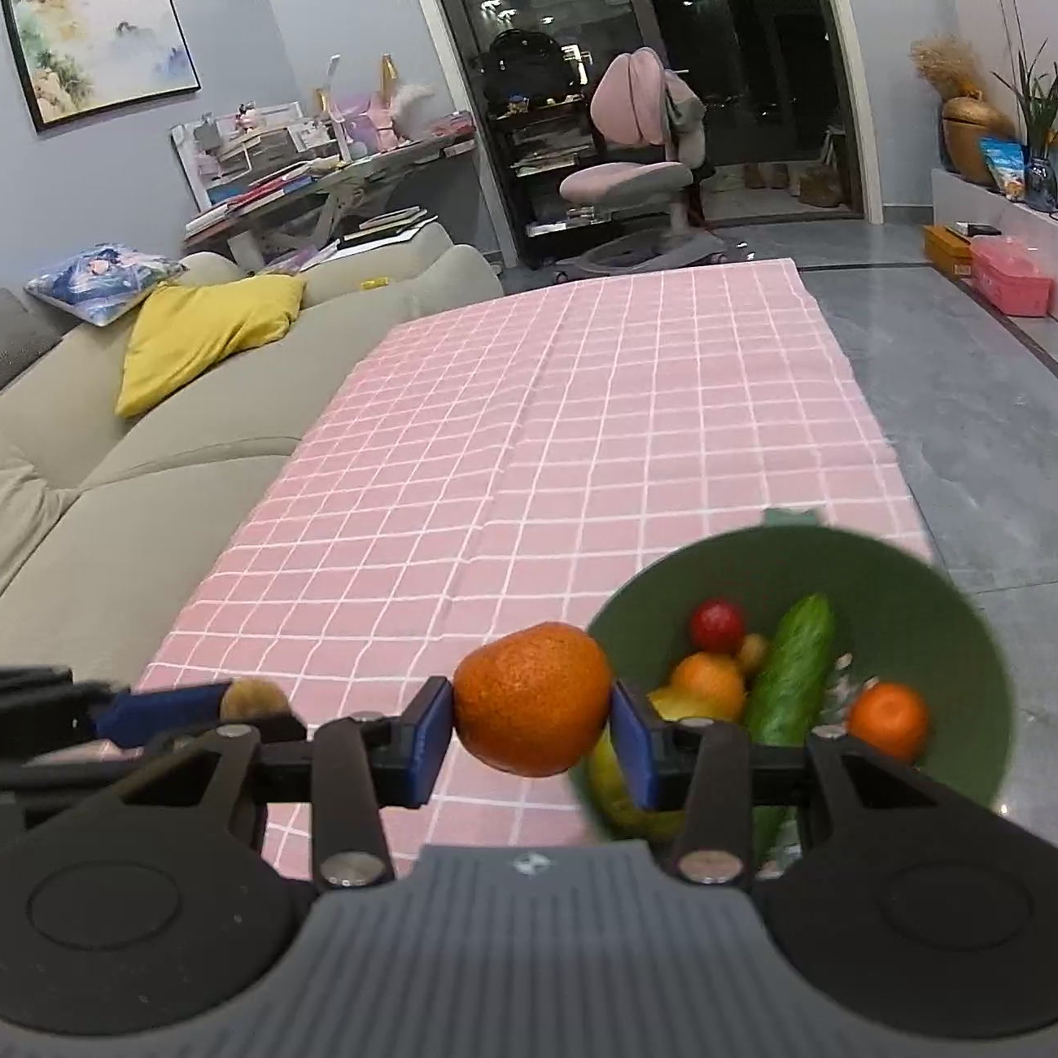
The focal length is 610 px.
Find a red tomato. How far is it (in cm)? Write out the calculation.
Location: (718, 625)
Opposite edges: (715, 654), (721, 599)
Apparent size = √((721 − 715)² + (654 − 599)²) = 55 px
Physical size ≈ 2.8 cm
Distance = focal length × physical size / apparent size = 610 × 2.8 / 55 = 31.1 cm
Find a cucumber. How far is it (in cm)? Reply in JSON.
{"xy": [791, 676], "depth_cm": 26.5}
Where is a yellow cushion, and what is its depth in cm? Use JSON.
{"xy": [209, 330], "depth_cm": 114.2}
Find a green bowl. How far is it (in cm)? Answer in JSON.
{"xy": [950, 595], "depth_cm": 23.1}
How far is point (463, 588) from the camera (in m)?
0.441
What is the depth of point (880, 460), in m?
0.424
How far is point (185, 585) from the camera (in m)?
0.581
